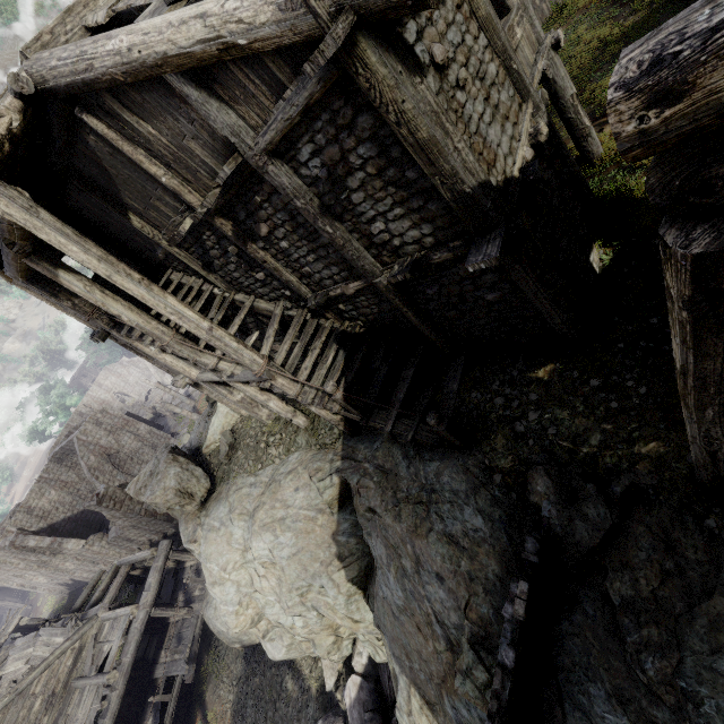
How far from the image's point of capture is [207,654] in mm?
17641

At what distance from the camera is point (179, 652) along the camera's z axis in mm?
16031

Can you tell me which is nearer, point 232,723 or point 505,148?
point 505,148

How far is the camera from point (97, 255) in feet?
20.4

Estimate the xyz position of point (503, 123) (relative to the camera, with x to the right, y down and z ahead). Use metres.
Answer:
(2.09, -3.51, 5.34)

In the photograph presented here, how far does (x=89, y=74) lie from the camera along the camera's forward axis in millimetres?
5262

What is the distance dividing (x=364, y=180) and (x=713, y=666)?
7016 mm

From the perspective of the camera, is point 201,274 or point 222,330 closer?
point 222,330

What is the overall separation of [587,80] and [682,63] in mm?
13066

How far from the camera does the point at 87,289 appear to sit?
312 inches

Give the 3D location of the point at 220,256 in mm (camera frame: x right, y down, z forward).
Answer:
(-3438, -2561, 8766)

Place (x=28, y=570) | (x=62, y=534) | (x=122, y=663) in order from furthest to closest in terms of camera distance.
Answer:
(x=62, y=534)
(x=28, y=570)
(x=122, y=663)

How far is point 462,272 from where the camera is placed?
5.97 meters

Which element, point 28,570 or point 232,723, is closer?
point 232,723

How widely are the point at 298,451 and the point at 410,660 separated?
239 inches

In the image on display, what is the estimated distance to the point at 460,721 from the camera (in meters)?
5.78

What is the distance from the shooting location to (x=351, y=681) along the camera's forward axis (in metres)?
10.5

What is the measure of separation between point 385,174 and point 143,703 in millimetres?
23058

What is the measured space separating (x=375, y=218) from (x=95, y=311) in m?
8.41

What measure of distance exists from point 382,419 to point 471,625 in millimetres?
3864

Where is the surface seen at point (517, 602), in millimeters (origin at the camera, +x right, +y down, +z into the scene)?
(1991, 3076, 4633)

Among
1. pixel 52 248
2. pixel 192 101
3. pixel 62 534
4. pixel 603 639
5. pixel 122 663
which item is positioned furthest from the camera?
pixel 62 534

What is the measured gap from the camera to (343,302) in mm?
8406
